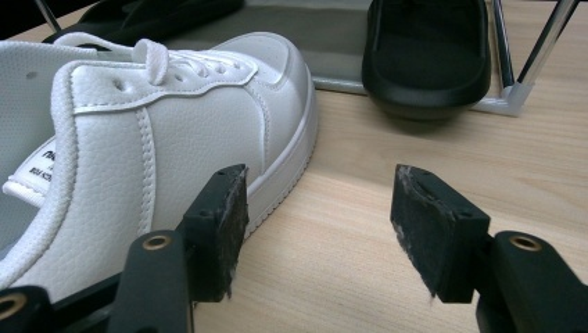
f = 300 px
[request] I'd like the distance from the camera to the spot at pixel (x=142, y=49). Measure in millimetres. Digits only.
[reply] 124
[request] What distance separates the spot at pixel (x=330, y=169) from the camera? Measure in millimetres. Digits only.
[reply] 204
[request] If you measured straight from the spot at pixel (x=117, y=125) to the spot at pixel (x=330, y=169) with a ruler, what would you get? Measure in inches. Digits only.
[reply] 5.4
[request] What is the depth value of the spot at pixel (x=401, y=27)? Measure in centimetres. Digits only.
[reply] 28.7
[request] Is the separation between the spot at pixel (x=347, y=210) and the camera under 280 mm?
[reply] yes
